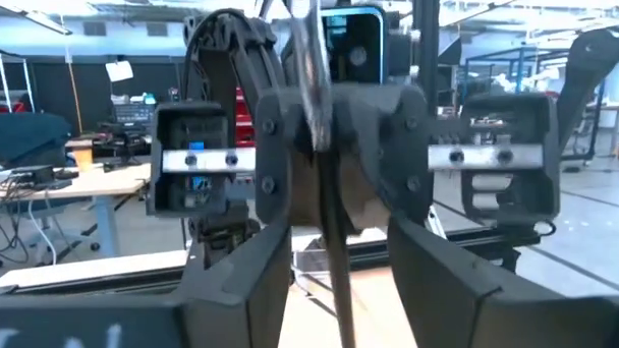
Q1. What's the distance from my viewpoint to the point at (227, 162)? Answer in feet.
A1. That's 0.5 feet.

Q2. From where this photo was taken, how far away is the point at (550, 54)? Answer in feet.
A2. The depth is 14.0 feet.

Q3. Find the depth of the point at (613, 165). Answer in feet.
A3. Its depth is about 15.2 feet.

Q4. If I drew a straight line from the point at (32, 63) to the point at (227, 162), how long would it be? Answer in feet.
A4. About 15.7 feet apart.

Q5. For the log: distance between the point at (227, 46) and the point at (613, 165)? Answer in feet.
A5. Somewhere around 20.3 feet.

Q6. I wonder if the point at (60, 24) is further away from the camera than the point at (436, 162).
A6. yes

